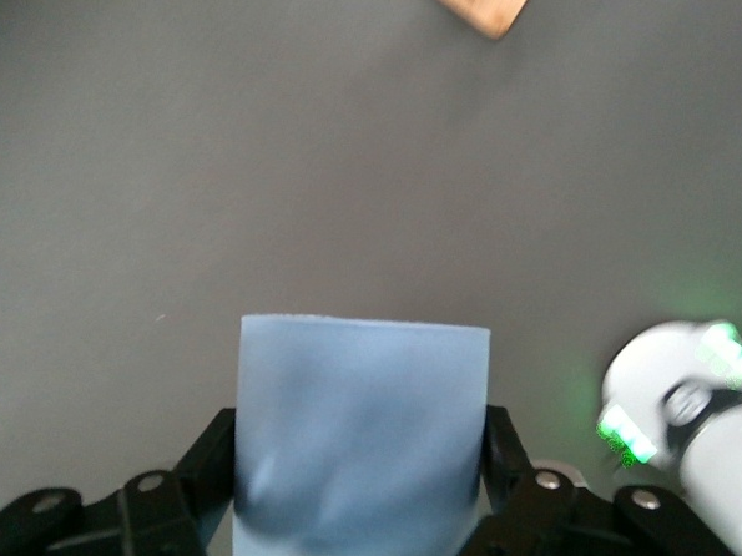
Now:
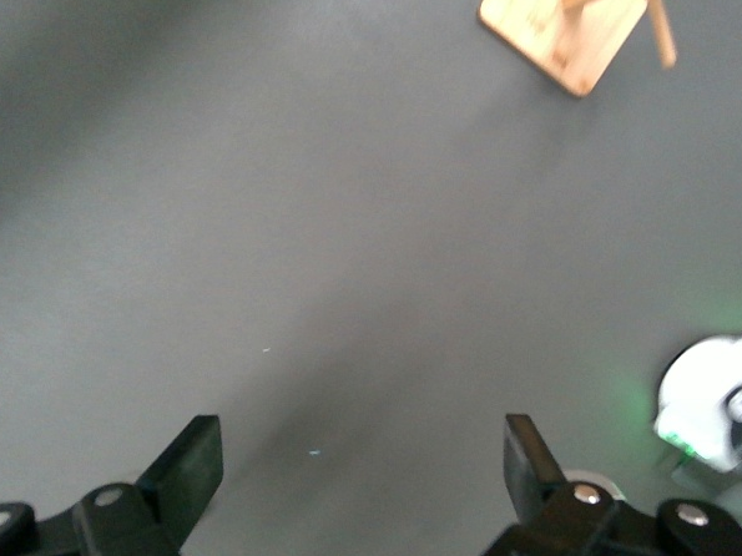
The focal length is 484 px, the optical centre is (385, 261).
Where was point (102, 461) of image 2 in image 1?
[3, 425]
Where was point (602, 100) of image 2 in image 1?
[525, 38]
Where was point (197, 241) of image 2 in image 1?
[74, 200]
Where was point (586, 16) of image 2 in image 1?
out of view
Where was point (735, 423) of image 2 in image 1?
[669, 425]
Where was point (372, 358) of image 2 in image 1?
hidden
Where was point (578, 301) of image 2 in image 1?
[504, 275]
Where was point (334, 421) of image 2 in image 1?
hidden
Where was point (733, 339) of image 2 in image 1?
[694, 326]
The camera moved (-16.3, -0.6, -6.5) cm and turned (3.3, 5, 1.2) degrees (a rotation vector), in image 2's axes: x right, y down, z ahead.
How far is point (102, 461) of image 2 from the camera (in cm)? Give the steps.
Match in image 1: (3, 425)
Lens distortion: small
With the camera's turn undone = (3, 425) rotated by (-3.3, -5, -1.2) degrees = (-77, 481)
Shift in x = -77 - 102 = -179 px
Pixels from centre = -77 - 385 = -462 px
Depth = (focal length * move right - pixels from centre * move ahead) / shift = (484 * (-16.3) - (-462) * (-6.5)) / (-179) = (-7889.2 - 3003) / (-179) = -10892.2 / (-179) = 60.9 cm
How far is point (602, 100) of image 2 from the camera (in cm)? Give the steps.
Match in image 1: (525, 38)
Lens distortion: small
With the camera's turn undone = (525, 38) rotated by (-3.3, -5, -1.2) degrees = (473, 73)
Shift in x = 473 - 602 = -129 px
Pixels from centre = 473 - 385 = 88 px
Depth = (focal length * move right - pixels from centre * move ahead) / shift = (484 * (-16.3) - 88 * (-6.5)) / (-129) = (-7889.2 - (-572)) / (-129) = -7317.2 / (-129) = 56.7 cm
